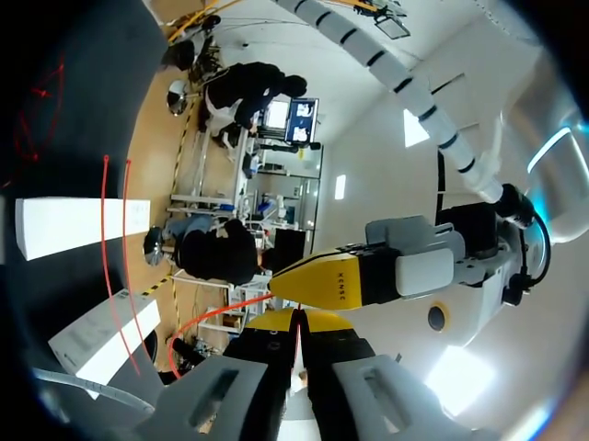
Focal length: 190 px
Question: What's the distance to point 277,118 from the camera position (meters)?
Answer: 2.10 m

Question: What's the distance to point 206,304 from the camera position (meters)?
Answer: 2.91 m

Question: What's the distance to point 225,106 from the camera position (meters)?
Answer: 1.32 m

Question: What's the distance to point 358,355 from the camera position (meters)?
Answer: 0.05 m

